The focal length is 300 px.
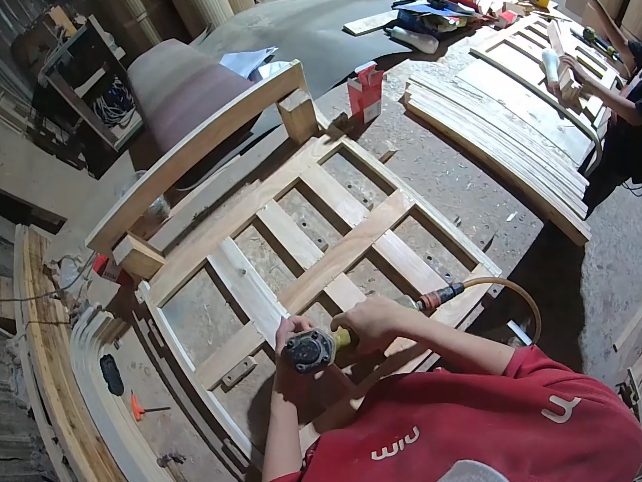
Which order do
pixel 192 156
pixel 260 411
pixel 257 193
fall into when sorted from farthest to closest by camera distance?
1. pixel 257 193
2. pixel 192 156
3. pixel 260 411

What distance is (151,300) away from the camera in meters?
0.64

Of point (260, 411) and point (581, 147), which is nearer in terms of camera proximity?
point (260, 411)

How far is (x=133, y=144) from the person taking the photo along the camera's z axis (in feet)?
6.00

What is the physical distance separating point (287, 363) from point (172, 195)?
1.944 feet

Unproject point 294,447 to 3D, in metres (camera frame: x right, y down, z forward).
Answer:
(-0.045, 0.313, 0.378)

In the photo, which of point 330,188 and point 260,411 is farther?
point 330,188

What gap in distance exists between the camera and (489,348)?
32.4cm

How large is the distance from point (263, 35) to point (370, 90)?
2.161 feet

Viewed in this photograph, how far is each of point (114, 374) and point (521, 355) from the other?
94.3 centimetres

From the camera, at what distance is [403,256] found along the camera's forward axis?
57.3 centimetres

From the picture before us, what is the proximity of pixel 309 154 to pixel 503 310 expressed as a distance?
1.04 metres

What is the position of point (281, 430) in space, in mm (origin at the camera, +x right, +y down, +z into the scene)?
(-63, 277, 376)

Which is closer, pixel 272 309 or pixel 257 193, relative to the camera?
pixel 272 309

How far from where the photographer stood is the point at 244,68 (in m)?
0.89

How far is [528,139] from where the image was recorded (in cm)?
63.3

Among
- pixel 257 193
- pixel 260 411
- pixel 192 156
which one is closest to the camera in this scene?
pixel 260 411

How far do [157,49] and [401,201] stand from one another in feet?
3.89

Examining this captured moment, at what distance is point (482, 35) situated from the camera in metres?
0.88

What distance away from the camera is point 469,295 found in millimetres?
522

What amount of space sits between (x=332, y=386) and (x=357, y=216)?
0.34 m

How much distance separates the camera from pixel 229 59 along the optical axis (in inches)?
39.99

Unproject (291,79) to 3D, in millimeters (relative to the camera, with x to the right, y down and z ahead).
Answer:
(-72, -367, 614)
